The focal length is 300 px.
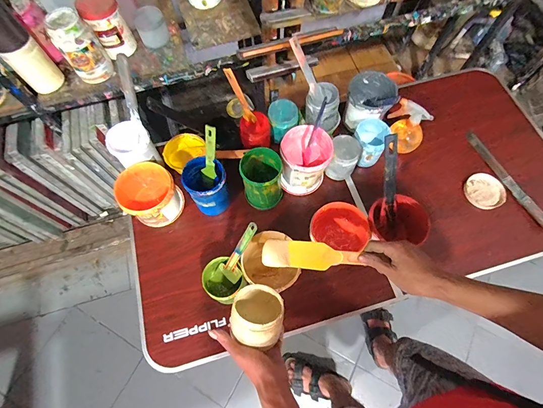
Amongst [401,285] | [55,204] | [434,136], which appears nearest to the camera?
[401,285]

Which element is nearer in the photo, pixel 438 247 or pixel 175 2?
pixel 438 247

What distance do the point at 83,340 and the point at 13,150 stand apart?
0.86 meters

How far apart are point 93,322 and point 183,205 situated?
94.7 cm

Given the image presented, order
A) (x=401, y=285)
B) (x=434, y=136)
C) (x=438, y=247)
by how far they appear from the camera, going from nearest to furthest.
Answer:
(x=401, y=285)
(x=438, y=247)
(x=434, y=136)

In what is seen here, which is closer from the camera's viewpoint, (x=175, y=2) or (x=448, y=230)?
(x=448, y=230)

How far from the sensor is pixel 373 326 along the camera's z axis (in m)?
1.30

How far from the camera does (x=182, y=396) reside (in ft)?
3.96

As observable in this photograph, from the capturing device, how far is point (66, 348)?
1.30 metres

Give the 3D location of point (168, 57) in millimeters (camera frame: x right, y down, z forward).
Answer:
(-308, -438, 894)

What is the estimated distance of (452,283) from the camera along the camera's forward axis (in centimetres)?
44.6

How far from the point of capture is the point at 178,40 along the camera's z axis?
929 millimetres

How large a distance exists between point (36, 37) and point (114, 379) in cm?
127.2

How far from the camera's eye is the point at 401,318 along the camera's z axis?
50.65 inches

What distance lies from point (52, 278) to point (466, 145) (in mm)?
1774

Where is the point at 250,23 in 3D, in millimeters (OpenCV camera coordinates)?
(-66, -565, 941)

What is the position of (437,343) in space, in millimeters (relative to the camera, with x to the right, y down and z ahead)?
(678, 569, 1221)

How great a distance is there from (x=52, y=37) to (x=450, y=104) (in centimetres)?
113.6

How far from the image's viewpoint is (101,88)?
2.835ft

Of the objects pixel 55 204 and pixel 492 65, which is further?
pixel 492 65

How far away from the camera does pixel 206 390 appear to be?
1.23 metres

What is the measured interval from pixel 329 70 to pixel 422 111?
1.17 m

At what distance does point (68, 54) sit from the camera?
0.77 m
